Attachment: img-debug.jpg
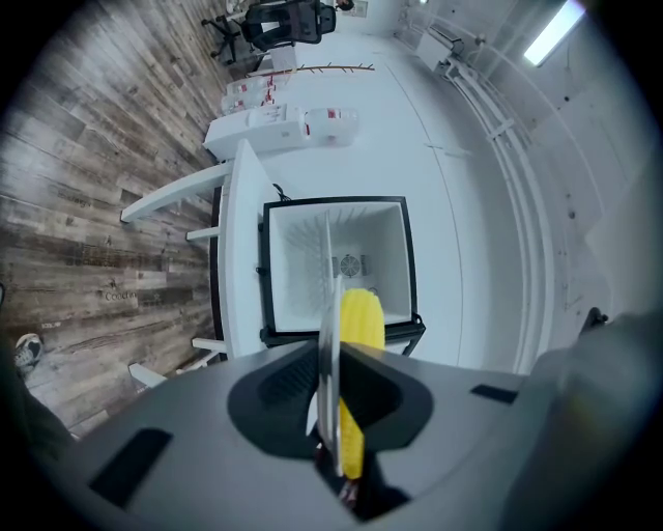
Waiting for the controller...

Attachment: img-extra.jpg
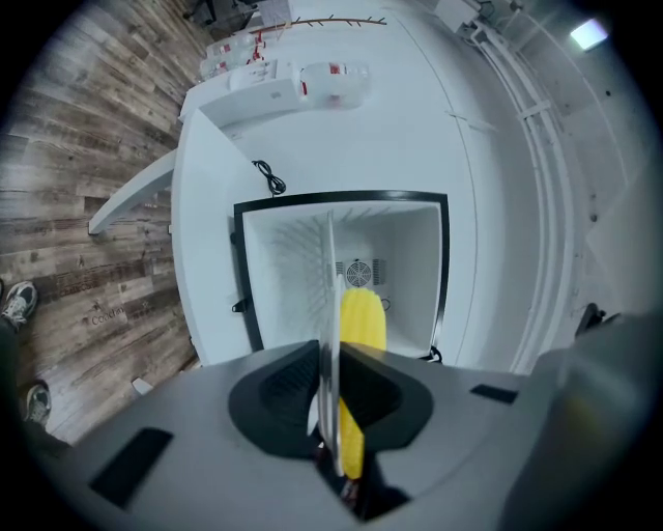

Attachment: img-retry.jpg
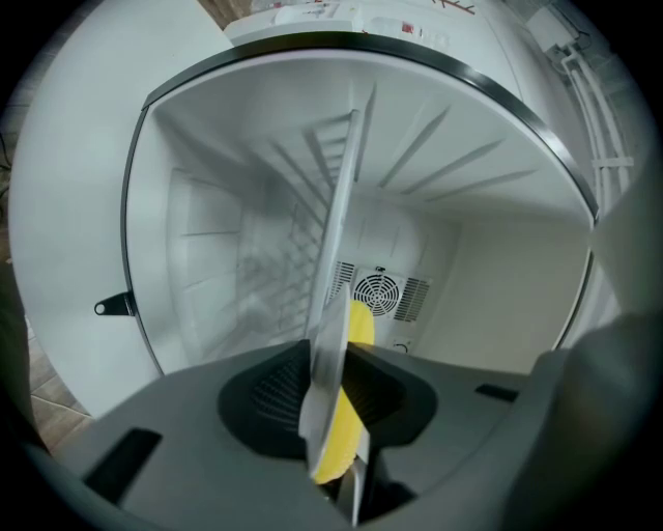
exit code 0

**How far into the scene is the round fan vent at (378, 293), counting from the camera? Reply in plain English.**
Maybe 267 mm.

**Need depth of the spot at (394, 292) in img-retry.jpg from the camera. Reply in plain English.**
It's about 268 mm away.

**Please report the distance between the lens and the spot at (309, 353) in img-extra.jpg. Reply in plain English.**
About 92 mm from the camera.

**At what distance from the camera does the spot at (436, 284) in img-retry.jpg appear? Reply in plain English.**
Somewhere near 262 mm.

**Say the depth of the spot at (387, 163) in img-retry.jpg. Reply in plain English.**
Depth: 135 mm.

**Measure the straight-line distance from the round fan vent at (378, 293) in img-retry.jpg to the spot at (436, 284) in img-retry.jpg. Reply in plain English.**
The distance is about 117 mm.

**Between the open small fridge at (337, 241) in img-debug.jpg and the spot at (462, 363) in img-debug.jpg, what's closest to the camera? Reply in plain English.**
Looks like the open small fridge at (337, 241) in img-debug.jpg.

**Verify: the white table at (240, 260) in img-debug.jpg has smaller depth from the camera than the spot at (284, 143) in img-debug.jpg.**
Yes

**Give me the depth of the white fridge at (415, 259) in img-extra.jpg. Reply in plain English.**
About 391 mm.

